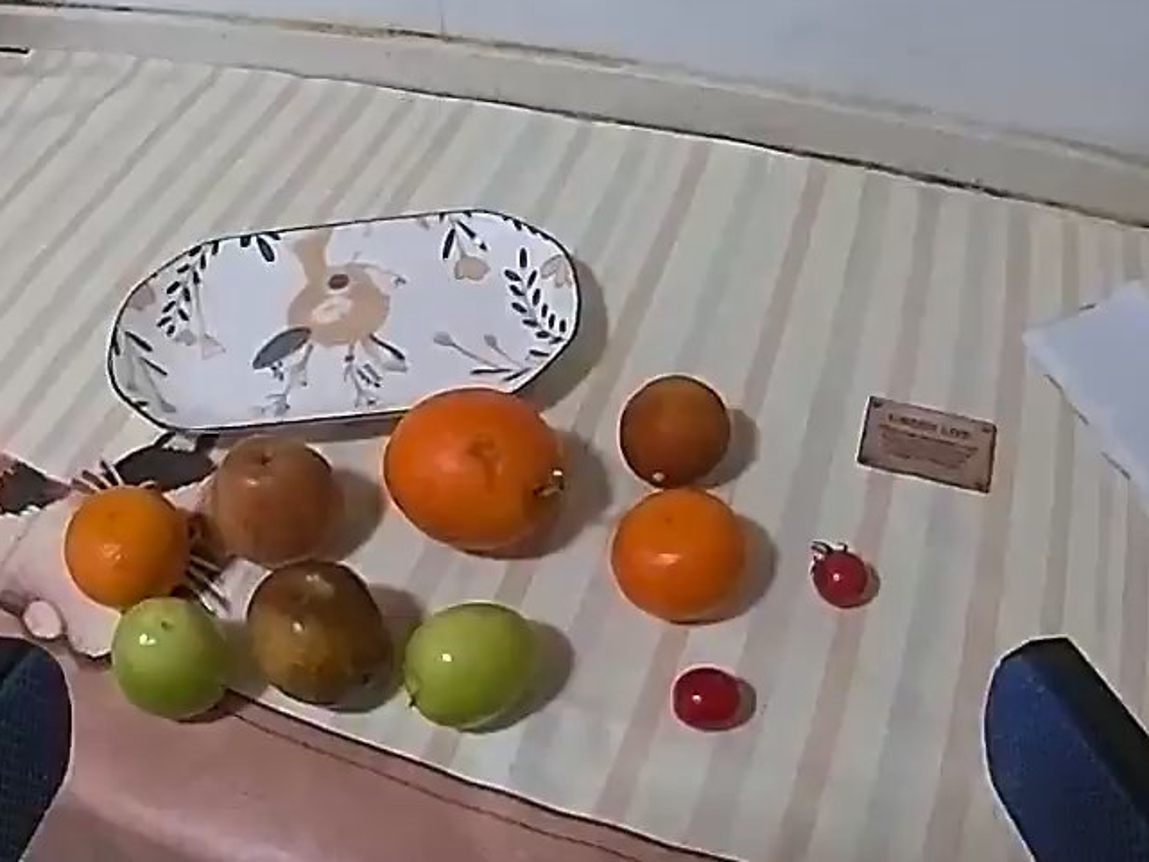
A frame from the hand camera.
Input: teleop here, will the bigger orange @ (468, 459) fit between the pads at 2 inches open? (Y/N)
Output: N
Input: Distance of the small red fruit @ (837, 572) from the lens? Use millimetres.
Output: Its depth is about 511 millimetres.
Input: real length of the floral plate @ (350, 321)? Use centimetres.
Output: It measures roughly 28.3 centimetres.
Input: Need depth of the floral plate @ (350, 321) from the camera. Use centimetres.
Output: The floral plate @ (350, 321) sits about 66.0 centimetres away.
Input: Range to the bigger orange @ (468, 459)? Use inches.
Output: I'd estimate 20.1 inches.
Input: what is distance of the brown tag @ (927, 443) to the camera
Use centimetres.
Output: I'd say 57.7 centimetres.
